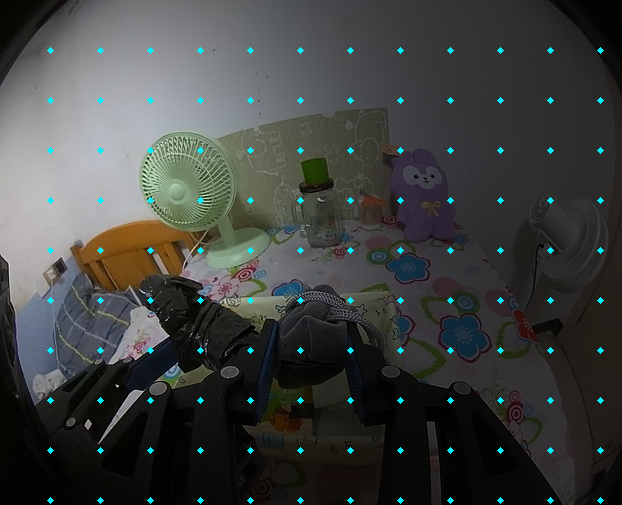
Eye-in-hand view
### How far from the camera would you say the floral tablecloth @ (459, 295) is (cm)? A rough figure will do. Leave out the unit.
33

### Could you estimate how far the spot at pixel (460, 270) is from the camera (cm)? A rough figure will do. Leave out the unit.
37

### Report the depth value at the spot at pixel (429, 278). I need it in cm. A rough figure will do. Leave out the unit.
38

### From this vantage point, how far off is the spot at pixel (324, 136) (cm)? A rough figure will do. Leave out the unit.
52

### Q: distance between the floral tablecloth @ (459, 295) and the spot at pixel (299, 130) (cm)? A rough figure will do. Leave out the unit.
50

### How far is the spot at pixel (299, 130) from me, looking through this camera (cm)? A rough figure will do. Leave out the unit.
51

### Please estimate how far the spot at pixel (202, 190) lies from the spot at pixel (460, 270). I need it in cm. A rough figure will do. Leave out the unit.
49

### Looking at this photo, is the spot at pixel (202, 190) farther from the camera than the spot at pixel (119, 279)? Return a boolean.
false

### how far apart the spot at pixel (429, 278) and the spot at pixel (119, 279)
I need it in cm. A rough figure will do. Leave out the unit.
122

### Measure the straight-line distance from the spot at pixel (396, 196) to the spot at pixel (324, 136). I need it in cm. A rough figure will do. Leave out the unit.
22

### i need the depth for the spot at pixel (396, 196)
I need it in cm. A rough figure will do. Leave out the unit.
50

